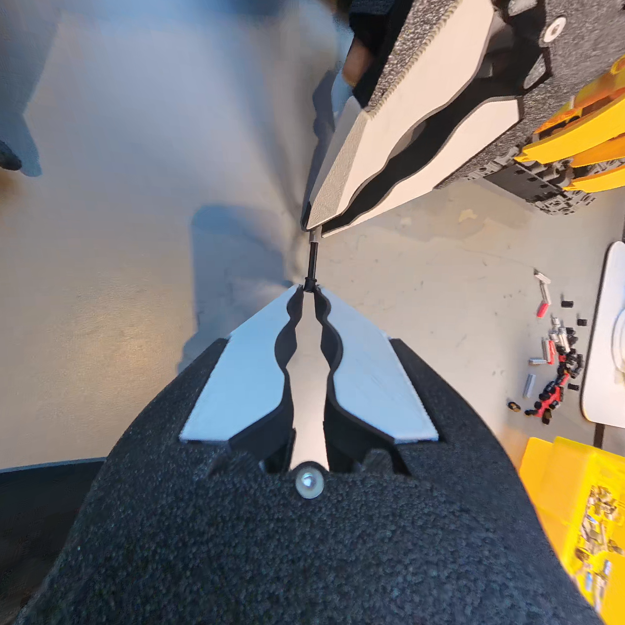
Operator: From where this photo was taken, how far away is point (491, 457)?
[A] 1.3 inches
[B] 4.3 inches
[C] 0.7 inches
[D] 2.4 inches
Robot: D
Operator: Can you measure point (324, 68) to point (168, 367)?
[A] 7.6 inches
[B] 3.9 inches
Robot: A
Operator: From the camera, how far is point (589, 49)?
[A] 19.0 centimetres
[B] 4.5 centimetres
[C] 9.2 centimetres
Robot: C
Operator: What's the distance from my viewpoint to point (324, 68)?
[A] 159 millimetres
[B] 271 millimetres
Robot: A
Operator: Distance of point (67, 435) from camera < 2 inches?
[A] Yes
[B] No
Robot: B
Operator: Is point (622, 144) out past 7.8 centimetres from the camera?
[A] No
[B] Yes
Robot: B
